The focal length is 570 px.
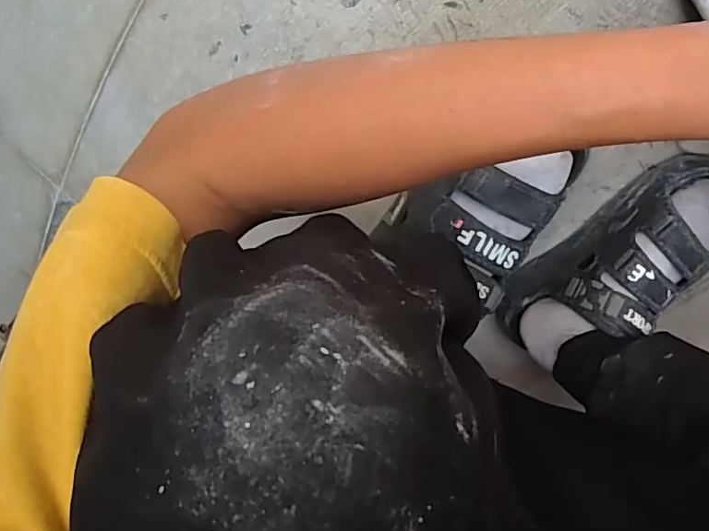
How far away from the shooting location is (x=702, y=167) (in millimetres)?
394

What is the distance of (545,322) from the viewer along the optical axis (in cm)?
48.9

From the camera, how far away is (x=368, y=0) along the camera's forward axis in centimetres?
39.6

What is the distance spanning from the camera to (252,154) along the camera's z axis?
0.686ft

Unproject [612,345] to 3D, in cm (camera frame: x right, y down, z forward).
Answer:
(20.3, 6.8, 41.8)

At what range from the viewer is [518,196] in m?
0.420

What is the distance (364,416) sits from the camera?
10.6 cm

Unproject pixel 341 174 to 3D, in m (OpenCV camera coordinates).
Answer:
(-0.005, -0.034, 0.213)

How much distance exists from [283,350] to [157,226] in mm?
86

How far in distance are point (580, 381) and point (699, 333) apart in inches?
8.93

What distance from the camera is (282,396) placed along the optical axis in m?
0.104

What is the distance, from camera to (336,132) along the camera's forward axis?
20.5 cm

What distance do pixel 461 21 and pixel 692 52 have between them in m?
0.242

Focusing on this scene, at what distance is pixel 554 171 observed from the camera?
42.5 centimetres

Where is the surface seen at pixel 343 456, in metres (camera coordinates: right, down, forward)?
(-0.003, 0.034, 0.098)
